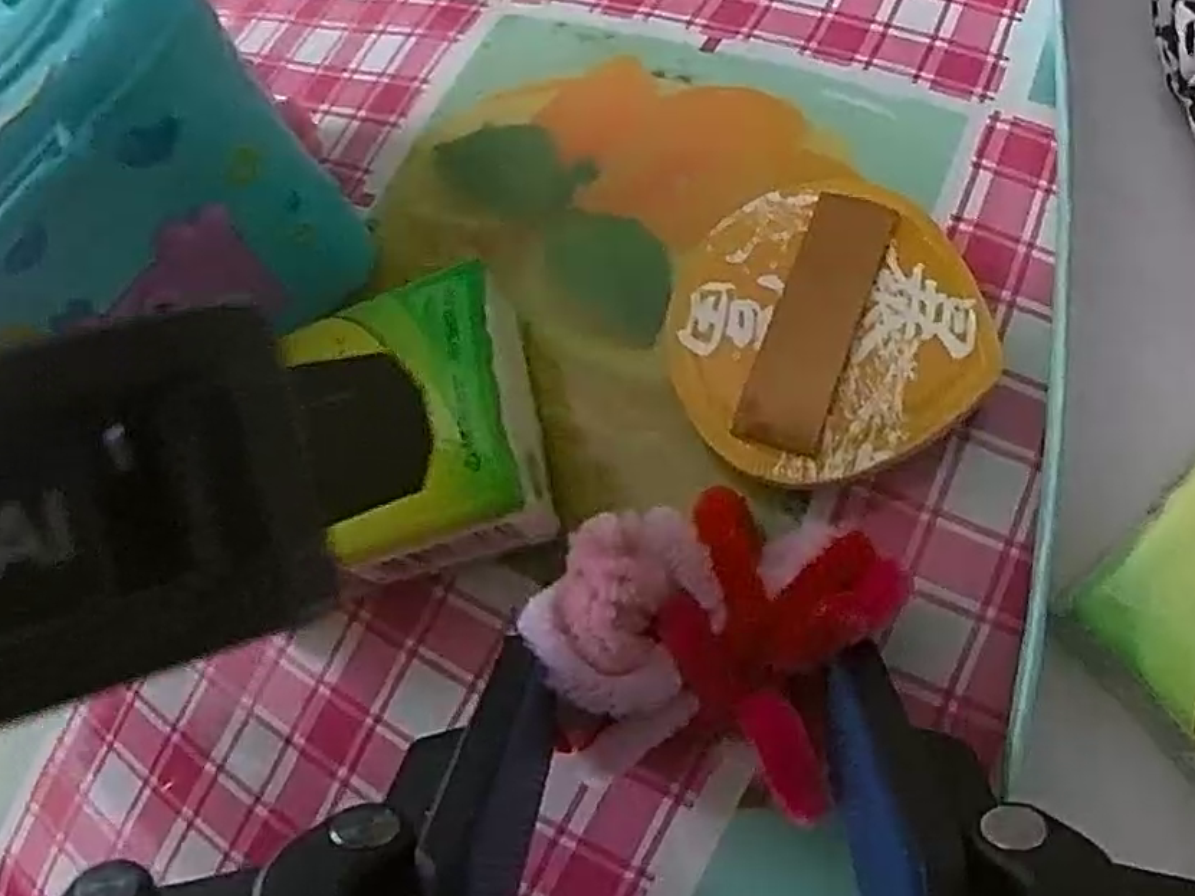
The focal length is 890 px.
width of the round yellow-lidded container at 831,338 = 50 mm
